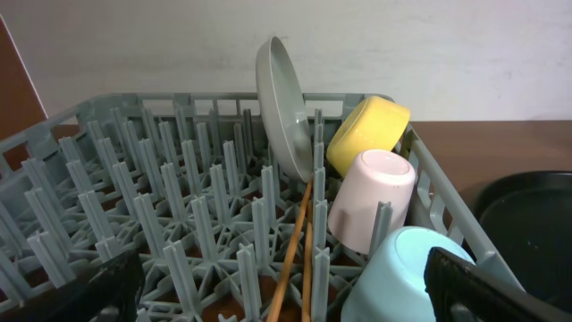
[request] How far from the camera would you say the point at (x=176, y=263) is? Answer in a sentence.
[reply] The z-distance from the camera to the point at (x=176, y=263) is 21.1 centimeters.
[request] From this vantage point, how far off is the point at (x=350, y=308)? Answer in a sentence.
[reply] The distance from the camera to the point at (x=350, y=308) is 20.7 centimeters.
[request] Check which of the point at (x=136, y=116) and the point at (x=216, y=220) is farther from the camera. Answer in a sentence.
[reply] Looking at the point at (x=136, y=116) and the point at (x=216, y=220), the one further back is the point at (x=136, y=116).
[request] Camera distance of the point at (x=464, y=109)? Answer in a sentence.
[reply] Looking through the camera, the point at (x=464, y=109) is about 60.1 centimeters away.
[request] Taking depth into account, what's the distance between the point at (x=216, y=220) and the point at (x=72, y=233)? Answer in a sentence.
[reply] In the real scene, the point at (x=216, y=220) and the point at (x=72, y=233) are separated by 16.5 centimeters, point to point.
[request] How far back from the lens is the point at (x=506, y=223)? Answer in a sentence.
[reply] Seen from the camera, the point at (x=506, y=223) lies at a depth of 34.1 centimeters.
